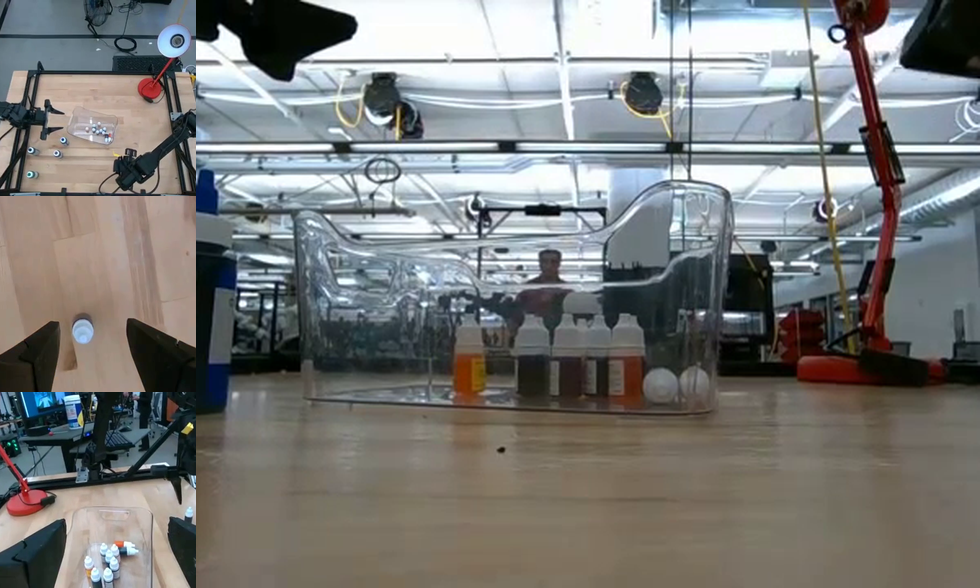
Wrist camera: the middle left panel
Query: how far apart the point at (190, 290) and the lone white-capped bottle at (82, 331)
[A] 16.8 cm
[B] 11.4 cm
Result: [B] 11.4 cm
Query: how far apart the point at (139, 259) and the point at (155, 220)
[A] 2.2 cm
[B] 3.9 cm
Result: [B] 3.9 cm
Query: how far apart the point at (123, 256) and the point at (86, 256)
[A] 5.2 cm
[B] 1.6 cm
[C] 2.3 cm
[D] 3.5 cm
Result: [D] 3.5 cm
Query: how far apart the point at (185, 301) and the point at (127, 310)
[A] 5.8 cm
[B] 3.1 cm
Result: [A] 5.8 cm
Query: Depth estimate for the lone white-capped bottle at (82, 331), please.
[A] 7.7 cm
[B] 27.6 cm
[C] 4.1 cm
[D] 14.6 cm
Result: [D] 14.6 cm
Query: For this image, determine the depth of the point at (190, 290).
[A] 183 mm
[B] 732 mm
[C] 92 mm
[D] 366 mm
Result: [A] 183 mm
